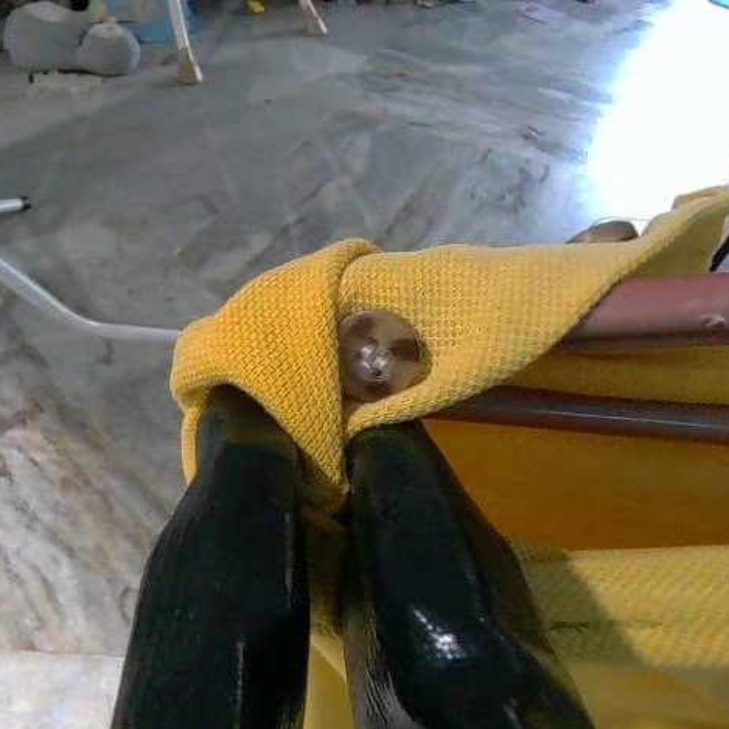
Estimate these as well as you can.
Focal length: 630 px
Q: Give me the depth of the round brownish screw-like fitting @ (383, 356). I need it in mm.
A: 80 mm
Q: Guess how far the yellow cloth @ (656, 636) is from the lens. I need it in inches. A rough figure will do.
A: 3 in
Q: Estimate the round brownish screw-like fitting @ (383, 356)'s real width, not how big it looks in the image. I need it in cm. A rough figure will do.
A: 1 cm
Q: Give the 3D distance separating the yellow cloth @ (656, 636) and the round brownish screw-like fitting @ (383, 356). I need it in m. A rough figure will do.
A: 0.05 m
